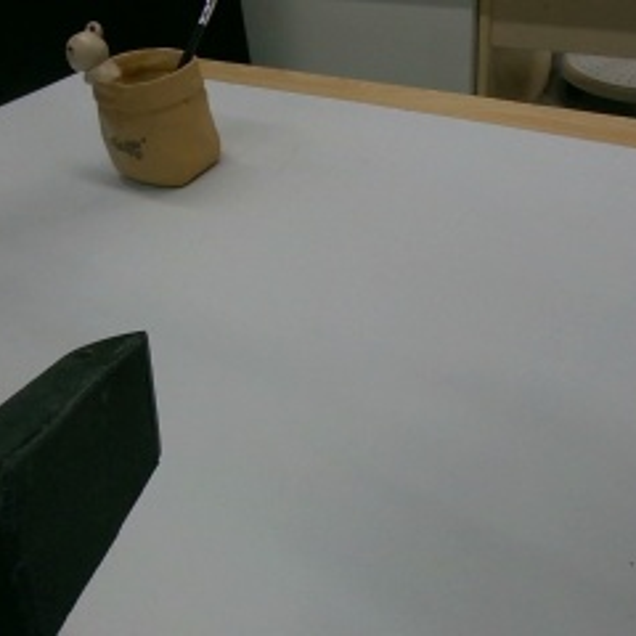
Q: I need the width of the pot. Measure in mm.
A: 78 mm
